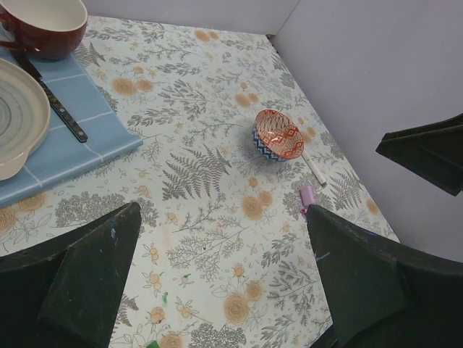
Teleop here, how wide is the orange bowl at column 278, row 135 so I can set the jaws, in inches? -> approx. 4.4 inches
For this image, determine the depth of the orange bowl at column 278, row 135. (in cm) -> approx. 61.1 centimetres
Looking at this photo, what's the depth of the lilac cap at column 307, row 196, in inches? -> approx. 22.6 inches
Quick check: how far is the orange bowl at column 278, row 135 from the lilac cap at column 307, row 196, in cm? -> approx. 14.4 centimetres
